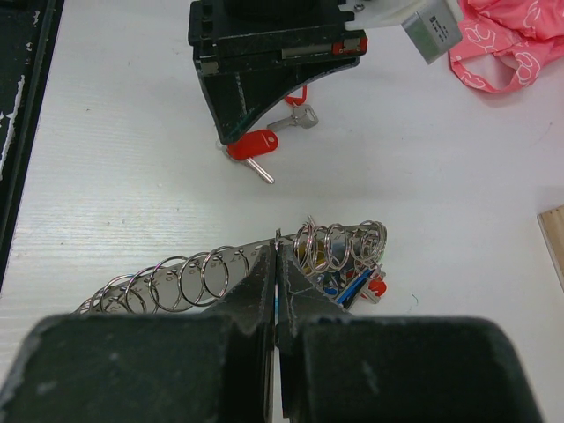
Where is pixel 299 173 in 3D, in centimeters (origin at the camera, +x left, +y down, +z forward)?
(-1.5, -3.5, 30.7)

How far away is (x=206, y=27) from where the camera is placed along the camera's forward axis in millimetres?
189

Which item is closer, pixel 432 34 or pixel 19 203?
pixel 432 34

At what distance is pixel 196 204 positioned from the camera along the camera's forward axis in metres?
0.273

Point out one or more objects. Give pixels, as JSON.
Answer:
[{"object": "keyring", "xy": [189, 278]}]

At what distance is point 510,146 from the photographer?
39.2 centimetres

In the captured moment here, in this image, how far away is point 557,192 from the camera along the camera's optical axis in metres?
0.385

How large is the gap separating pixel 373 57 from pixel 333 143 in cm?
13.2

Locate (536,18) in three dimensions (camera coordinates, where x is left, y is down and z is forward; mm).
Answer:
(-323, -247, 434)

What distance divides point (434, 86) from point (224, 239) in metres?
0.302

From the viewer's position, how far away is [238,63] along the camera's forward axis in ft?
0.627

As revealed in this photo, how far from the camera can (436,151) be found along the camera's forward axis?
1.180 ft

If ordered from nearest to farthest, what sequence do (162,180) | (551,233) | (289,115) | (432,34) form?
(432,34), (162,180), (289,115), (551,233)

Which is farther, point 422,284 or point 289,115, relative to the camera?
point 289,115

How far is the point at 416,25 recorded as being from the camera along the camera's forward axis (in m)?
0.194

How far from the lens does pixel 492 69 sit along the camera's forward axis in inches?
16.65

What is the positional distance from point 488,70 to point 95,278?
0.481 metres

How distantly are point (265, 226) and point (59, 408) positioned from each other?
0.253 metres
